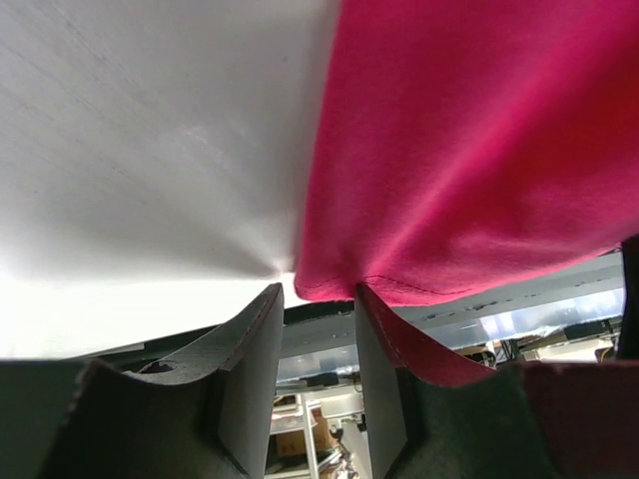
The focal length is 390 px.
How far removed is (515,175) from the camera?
0.274 ft

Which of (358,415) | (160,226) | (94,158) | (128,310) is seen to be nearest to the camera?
(94,158)

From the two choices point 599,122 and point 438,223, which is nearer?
point 599,122

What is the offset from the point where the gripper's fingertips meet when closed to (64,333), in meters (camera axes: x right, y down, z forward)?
(-0.113, 0.020, 0.029)

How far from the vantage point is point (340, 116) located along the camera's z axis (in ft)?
0.214

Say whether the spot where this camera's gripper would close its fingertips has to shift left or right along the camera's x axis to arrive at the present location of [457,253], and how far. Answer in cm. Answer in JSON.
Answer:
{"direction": "right", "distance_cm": 4.4}

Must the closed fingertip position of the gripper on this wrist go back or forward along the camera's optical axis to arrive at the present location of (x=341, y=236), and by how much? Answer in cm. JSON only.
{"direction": "back", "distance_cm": 4.3}

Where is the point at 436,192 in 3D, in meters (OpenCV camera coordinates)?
(0.028, -0.014, 0.089)

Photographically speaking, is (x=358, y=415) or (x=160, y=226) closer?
(x=160, y=226)

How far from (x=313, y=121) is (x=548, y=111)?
42 millimetres

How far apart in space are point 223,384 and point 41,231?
58 millimetres

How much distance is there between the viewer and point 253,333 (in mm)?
95

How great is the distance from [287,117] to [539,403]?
2.12 inches

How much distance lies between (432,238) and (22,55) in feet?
0.314

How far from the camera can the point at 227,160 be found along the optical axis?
74mm

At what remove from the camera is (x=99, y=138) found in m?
0.062

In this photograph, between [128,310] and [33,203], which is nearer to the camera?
[33,203]

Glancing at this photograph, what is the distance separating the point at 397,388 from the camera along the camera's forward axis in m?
0.067

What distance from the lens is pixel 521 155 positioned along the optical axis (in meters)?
0.078

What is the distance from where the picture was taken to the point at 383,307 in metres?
0.115

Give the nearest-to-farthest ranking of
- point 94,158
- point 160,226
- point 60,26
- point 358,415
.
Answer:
point 60,26 → point 94,158 → point 160,226 → point 358,415

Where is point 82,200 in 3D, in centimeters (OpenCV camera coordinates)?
(-4.7, -1.1, 7.8)

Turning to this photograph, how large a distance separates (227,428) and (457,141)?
6.6 centimetres

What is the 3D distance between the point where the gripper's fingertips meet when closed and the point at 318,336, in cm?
14.3

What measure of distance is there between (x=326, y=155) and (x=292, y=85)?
0.063 feet

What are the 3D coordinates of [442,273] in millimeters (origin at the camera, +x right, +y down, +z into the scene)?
(42, 7, 129)

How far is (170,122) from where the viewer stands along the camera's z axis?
62 mm
